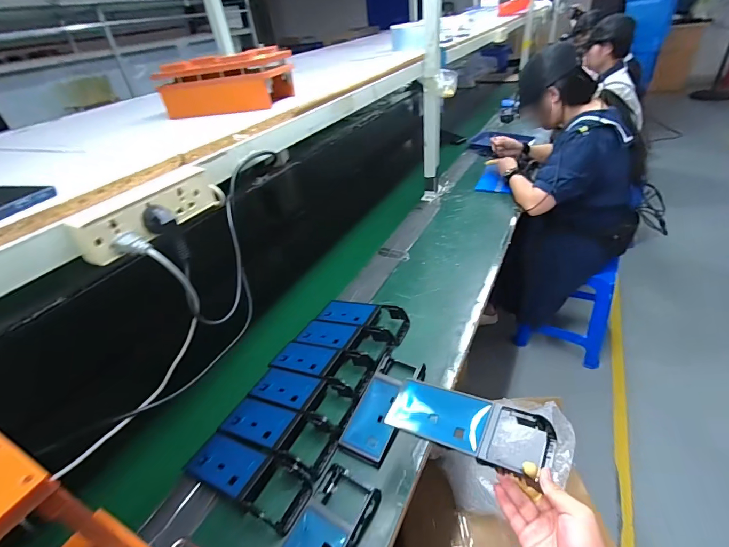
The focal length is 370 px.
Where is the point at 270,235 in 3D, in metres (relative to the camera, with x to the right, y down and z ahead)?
(-0.502, -0.200, 2.001)

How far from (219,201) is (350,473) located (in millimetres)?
464

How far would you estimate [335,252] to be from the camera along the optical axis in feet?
3.856

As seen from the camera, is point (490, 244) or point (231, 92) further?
point (490, 244)

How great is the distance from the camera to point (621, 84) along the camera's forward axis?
195.0 centimetres

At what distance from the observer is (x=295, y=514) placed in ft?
1.763

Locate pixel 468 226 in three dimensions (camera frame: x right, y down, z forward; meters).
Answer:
(0.333, -0.152, 1.206)

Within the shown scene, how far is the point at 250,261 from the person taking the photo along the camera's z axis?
187.3 centimetres

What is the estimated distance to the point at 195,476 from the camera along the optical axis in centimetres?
58.9

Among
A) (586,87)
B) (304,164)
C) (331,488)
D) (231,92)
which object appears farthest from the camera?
(304,164)

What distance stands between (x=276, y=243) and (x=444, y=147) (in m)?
1.015

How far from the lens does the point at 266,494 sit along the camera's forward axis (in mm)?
584

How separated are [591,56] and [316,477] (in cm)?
246.8

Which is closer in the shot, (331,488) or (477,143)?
(331,488)

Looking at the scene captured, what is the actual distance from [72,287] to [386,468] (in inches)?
45.52

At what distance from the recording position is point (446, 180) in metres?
1.521

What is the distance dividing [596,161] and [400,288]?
0.770 metres

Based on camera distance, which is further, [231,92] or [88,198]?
[231,92]

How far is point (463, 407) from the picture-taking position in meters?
0.491

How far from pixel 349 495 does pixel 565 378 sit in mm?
1459

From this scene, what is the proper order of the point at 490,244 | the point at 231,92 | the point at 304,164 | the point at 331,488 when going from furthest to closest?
the point at 304,164 → the point at 490,244 → the point at 231,92 → the point at 331,488

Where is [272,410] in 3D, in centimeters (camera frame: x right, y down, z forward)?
(-16.9, 25.1, 67.5)

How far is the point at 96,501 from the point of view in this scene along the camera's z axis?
0.562 meters
